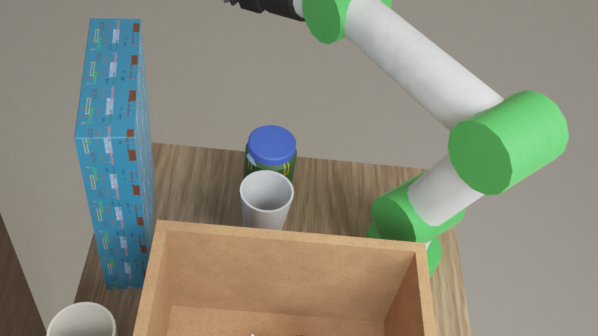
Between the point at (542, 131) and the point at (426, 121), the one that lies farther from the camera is the point at (426, 121).
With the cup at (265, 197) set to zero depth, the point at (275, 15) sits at 1713 millimetres.
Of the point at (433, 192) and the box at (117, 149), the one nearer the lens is the box at (117, 149).
